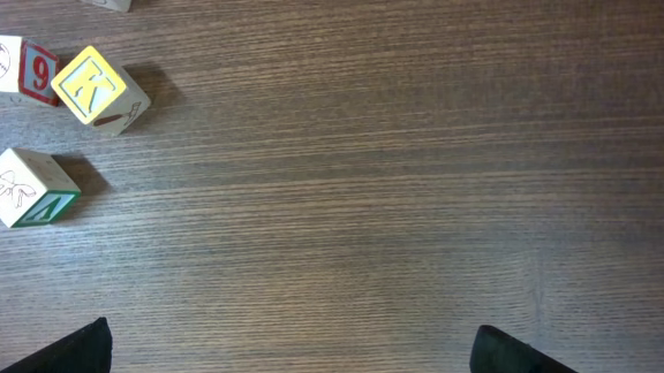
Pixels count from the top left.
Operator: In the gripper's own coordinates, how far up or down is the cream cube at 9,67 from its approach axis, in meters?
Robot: 0.057 meters up
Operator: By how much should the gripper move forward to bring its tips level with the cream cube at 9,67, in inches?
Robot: 5.1 inches
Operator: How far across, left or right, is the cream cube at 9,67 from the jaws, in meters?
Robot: 0.146 meters to the left
